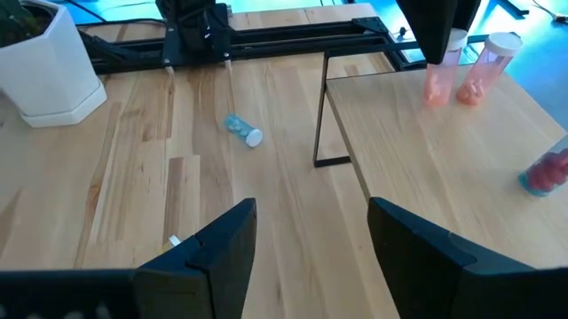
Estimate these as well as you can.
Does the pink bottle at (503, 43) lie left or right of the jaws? right
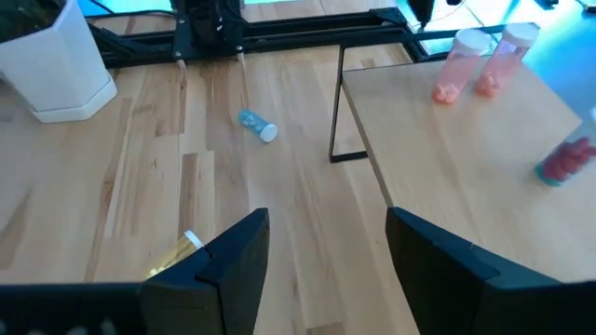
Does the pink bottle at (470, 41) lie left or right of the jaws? right
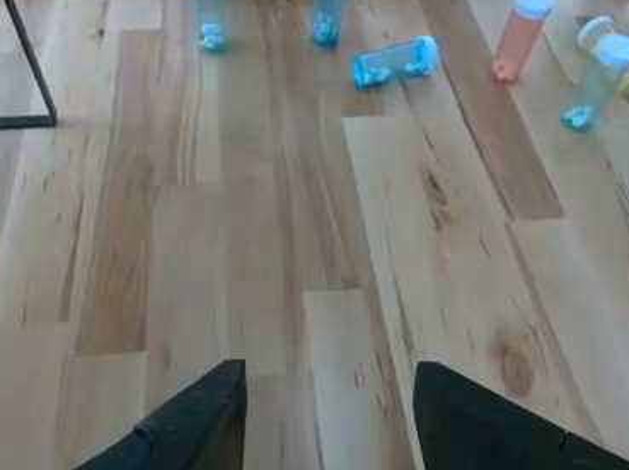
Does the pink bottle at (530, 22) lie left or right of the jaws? right
